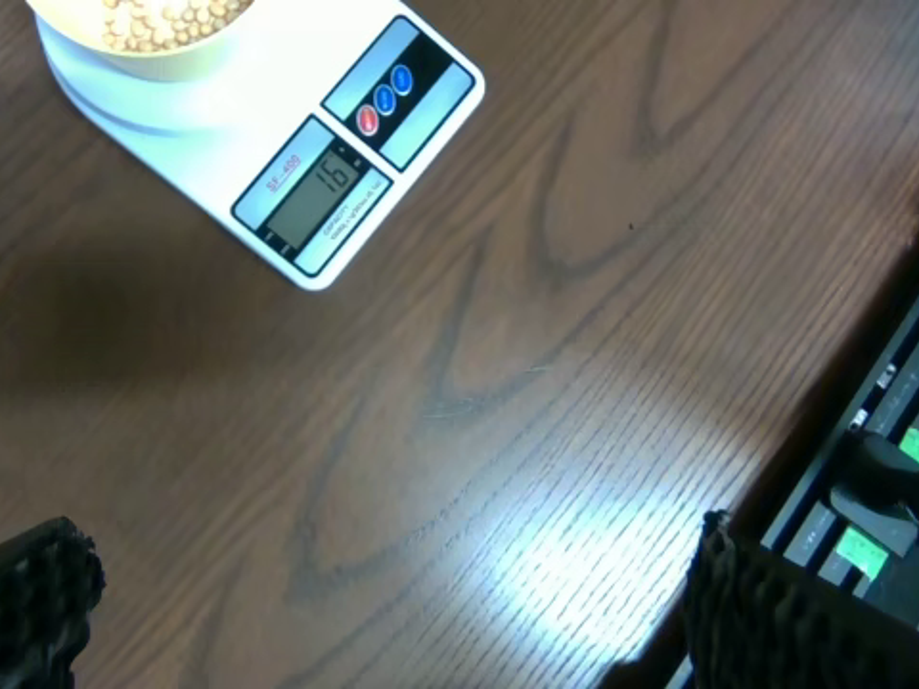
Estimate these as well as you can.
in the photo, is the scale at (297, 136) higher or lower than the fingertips higher
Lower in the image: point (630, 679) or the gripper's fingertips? point (630, 679)
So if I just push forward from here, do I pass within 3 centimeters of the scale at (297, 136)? no
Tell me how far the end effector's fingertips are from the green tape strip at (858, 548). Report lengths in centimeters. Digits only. 33.9
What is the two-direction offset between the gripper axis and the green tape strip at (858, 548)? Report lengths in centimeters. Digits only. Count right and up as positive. 24.1, -16.5
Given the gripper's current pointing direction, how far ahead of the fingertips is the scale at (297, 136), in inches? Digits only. 10.4
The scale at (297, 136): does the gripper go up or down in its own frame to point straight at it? up
